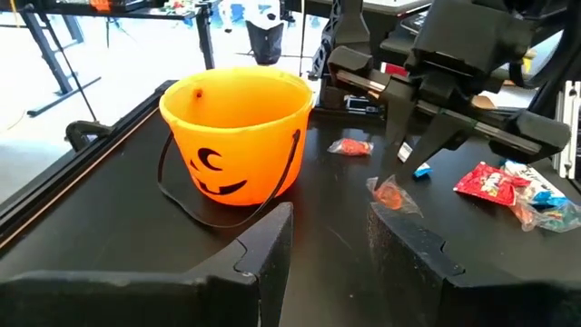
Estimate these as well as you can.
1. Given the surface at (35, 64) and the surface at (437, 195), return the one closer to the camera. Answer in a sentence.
The surface at (437, 195) is the nearer one.
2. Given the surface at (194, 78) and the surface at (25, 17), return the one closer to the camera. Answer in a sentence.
The surface at (194, 78) is the nearer one.
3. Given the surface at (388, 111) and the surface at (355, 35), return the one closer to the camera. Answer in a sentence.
The surface at (388, 111) is the nearer one.
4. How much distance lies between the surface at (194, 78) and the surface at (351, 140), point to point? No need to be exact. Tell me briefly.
~10 inches
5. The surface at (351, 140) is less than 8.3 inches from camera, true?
No
